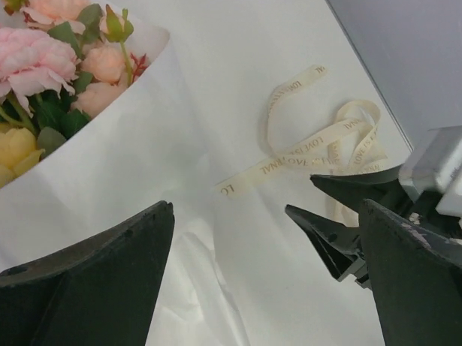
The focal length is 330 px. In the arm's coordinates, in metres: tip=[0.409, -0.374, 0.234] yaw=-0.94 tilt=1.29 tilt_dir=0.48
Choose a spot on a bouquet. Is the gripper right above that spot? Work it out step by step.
Bouquet: at (39, 72)
Where the gripper would land: (164, 254)
Gap right in the picture ≈ -0.123 m
Gap up in the picture ≈ 0.116 m
Picture right, in the arm's axes = (cos(yaw), sin(yaw)) = (cos(-0.94), sin(-0.94)) = (0.590, -0.808)
Picture up, in the arm's axes = (-sin(yaw), cos(yaw)) = (0.808, 0.590)
Move = gap right × picture right + gap up × picture up = -0.123 × (0.590, -0.808) + 0.116 × (0.808, 0.590) = (0.021, 0.168) m
New position = tip + move = (0.409, -0.374) + (0.021, 0.168) = (0.430, -0.206) m
Distance to move = √(0.021² + 0.168²) = 0.169 m
Lined up (within 0.02 m)? 0.169 ≥ 0.02, so no
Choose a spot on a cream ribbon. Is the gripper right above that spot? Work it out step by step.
Cream ribbon: at (300, 156)
Where the gripper would land: (164, 254)
Gap right in the picture ≈ 0.168 m
Gap up in the picture ≈ 0.140 m
Picture right, in the arm's axes = (cos(yaw), sin(yaw)) = (cos(-0.94), sin(-0.94)) = (0.590, -0.808)
Picture up, in the arm's axes = (-sin(yaw), cos(yaw)) = (0.808, 0.590)
Move = gap right × picture right + gap up × picture up = 0.168 × (0.590, -0.808) + 0.140 × (0.808, 0.590) = (0.212, -0.053) m
New position = tip + move = (0.409, -0.374) + (0.212, -0.053) = (0.621, -0.427) m
Distance to move = √(0.212² + (-0.053)²) = 0.219 m
Lined up (within 0.02 m)? 0.219 ≥ 0.02, so no
